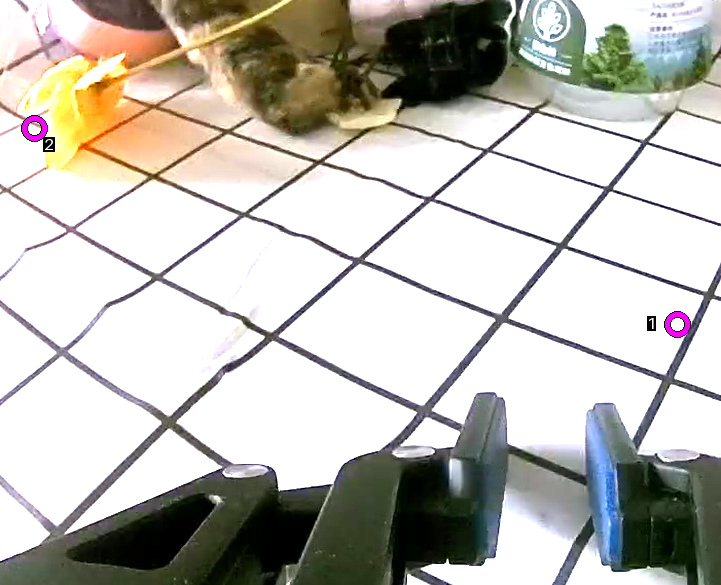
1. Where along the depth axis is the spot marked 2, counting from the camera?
0.314 m
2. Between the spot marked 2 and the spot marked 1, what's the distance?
0.273 m
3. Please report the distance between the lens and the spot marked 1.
0.196 m
